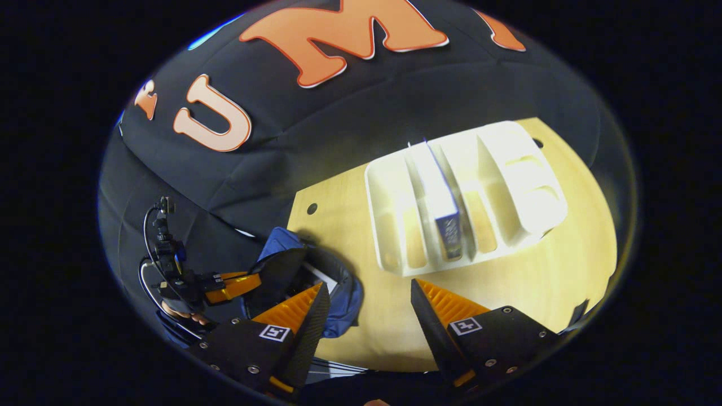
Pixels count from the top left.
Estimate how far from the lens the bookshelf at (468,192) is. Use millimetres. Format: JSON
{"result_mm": 398}
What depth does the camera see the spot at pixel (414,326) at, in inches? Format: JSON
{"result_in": 12.8}
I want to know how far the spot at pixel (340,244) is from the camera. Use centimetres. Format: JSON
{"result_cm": 53.7}
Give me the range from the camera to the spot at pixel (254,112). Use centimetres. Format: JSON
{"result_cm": 34.5}
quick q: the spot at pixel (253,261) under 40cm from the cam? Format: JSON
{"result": false}
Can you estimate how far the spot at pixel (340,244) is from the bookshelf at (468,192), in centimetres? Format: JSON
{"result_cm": 39.6}
